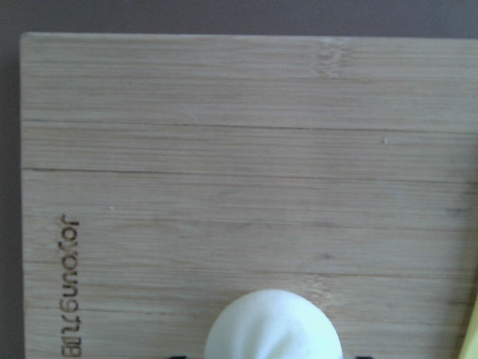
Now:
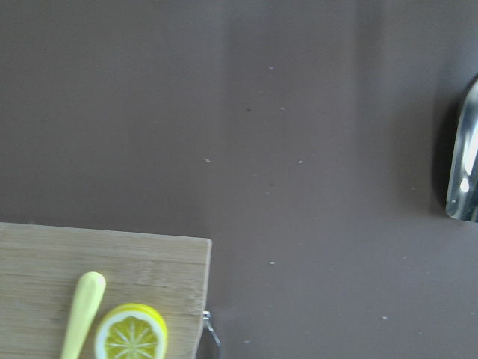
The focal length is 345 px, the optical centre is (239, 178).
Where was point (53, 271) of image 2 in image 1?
[449, 118]
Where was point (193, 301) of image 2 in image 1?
out of view
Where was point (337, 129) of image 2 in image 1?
out of view
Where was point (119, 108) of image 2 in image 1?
out of view
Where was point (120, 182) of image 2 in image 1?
out of view
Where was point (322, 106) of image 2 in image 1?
out of view
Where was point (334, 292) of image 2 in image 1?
out of view
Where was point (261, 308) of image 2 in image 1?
out of view
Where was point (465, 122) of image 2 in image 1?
out of view
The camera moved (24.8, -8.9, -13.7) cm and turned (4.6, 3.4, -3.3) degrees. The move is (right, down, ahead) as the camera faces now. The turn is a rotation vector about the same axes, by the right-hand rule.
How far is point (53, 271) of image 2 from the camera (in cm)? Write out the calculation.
Match in image 1: (449, 118)
Lens distortion: small
With the camera's turn undone = (449, 118) rotated by (-4.6, -3.4, 3.3) degrees = (422, 159)
Shift in x = 422 - 53 = 369 px
Pixels from centre = 422 - 239 = 183 px
Depth = (focal length * move right - pixels from centre * move ahead) / shift = (345 * 24.8 - 183 * (-13.7)) / 369 = (8556 - (-2507.1)) / 369 = 11063.1 / 369 = 30.0 cm
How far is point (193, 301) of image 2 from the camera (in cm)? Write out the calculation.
Match in image 1: out of view, so can't triangulate
Depth by eye ~ 30.1 cm
